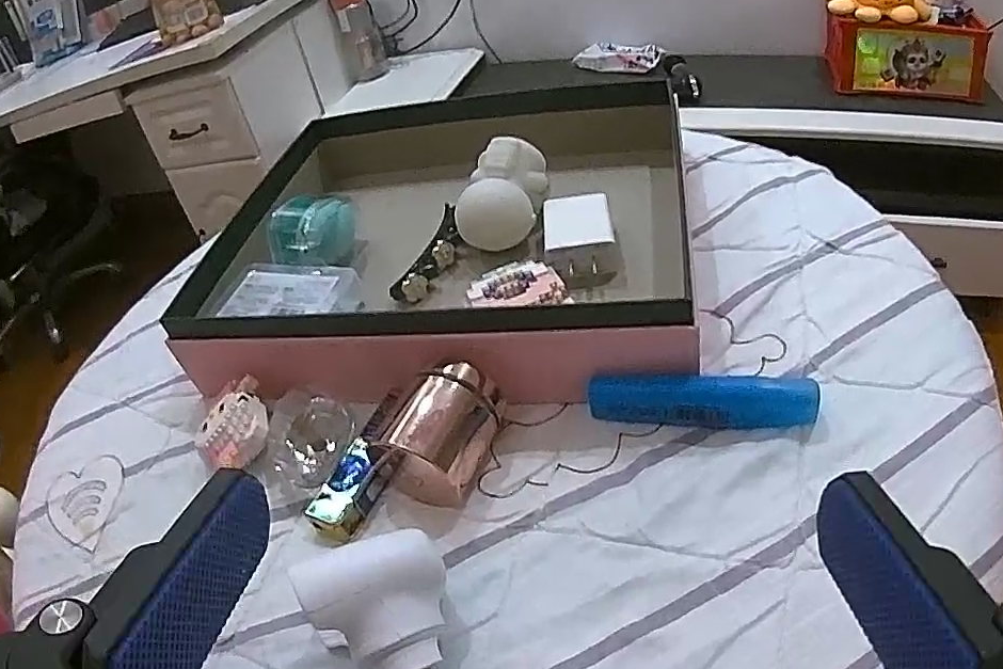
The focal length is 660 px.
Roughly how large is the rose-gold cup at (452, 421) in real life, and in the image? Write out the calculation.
True size ≈ 6.3 cm
Edge pixels: (405, 492), (484, 374)
Size in pixels = √((484 - 405)² + (492 - 374)²) = 142 px
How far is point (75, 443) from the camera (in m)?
0.330
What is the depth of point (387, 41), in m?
1.558
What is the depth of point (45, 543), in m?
0.276
